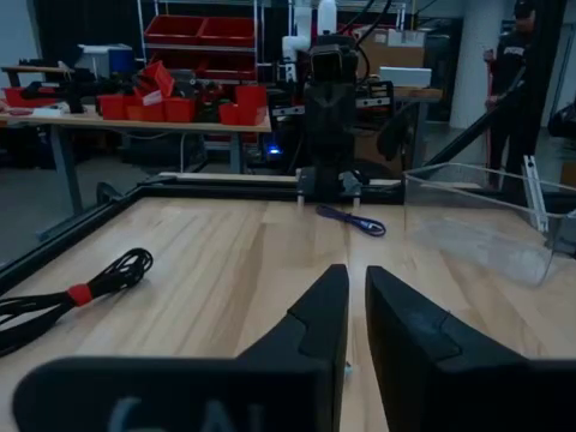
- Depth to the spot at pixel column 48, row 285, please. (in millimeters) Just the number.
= 472
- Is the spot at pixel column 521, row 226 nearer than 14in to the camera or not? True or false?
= False.
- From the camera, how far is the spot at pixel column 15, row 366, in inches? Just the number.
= 13.6
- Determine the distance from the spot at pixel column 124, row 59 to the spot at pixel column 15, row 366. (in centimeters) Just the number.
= 453.8
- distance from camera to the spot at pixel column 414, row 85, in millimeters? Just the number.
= 2221
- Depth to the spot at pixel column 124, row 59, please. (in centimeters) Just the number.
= 425.6
